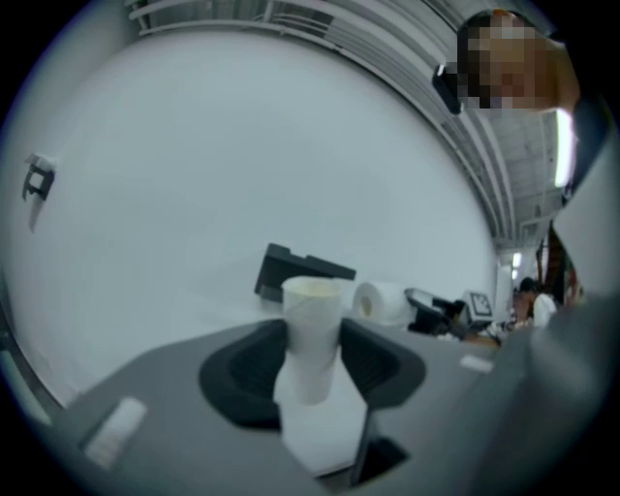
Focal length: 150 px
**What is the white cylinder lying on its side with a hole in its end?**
A roll of paper

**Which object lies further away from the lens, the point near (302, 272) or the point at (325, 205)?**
point at (325, 205)

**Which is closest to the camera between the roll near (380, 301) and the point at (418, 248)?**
roll near (380, 301)

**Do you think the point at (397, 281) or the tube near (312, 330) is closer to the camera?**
tube near (312, 330)

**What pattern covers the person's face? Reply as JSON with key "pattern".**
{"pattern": "pixelated mosaic"}

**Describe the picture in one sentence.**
A fisheye view shows a dark gripper around a white cylindrical object on a white surface, with a few other items behind it and a person with a pixelated face at the upper right.

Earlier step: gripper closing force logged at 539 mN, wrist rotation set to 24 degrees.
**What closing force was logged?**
539 mN

